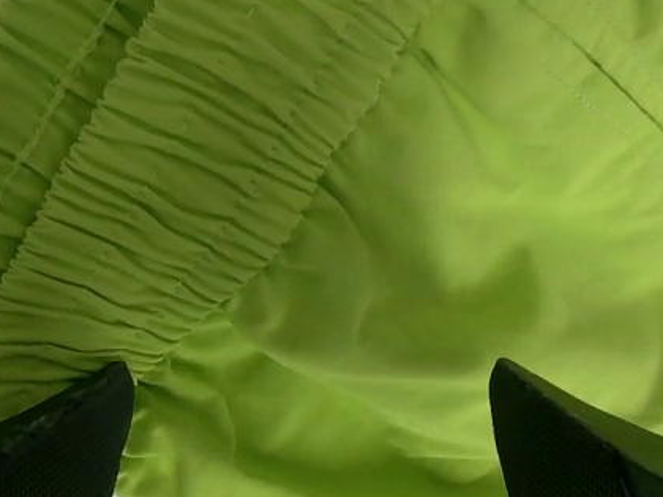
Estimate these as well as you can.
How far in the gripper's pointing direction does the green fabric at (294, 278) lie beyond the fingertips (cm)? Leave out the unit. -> 2.7
